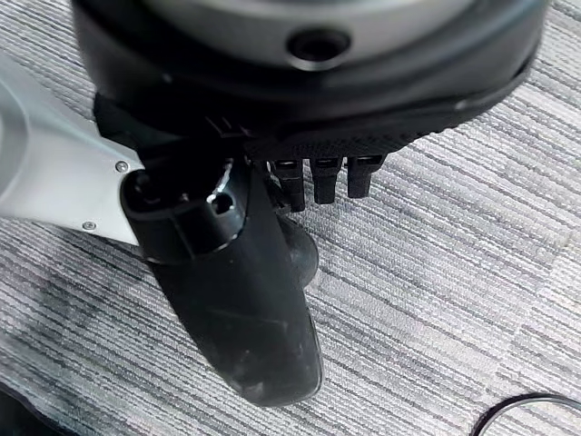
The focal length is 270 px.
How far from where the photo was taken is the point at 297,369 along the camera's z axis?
3.43 inches

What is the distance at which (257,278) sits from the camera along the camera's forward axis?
0.072 metres

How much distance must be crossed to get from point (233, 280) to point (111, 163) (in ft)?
0.341

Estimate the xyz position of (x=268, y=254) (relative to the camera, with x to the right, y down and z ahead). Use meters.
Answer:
(-0.006, 0.008, 0.074)

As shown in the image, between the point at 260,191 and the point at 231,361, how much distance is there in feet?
0.165

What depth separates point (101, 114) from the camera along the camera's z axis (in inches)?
2.70

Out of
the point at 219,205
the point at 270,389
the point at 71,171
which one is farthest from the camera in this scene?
the point at 71,171

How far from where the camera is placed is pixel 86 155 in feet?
0.395

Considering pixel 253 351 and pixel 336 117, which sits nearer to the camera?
pixel 336 117

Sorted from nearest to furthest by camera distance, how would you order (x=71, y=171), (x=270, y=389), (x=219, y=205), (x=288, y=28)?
1. (x=288, y=28)
2. (x=219, y=205)
3. (x=270, y=389)
4. (x=71, y=171)

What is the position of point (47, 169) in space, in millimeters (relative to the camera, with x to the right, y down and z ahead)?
(-96, -23, 109)

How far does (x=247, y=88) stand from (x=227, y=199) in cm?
2.4

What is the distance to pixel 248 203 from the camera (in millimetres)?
68

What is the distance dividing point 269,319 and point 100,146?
0.111 m

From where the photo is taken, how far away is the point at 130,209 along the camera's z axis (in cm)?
6.4

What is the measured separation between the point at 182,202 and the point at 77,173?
91 millimetres

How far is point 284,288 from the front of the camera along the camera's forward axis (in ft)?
0.258

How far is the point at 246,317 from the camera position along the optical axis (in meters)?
0.075

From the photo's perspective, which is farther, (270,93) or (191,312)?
(191,312)

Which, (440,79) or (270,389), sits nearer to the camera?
(440,79)

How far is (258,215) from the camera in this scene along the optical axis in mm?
71

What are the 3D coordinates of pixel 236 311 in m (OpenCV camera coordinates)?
(-0.015, 0.023, 0.074)
